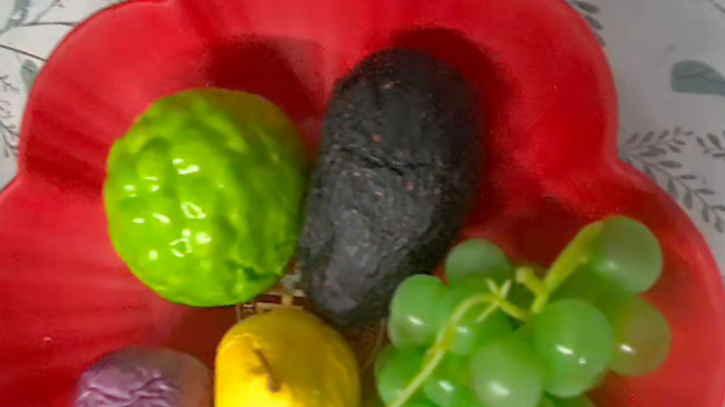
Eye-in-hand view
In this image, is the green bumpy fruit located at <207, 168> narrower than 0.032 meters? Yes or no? no
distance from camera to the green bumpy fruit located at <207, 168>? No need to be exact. 0.22 meters
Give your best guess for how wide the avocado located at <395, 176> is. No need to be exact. 0.05 meters
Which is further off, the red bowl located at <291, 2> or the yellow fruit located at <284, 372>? the red bowl
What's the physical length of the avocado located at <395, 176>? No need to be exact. 0.08 meters
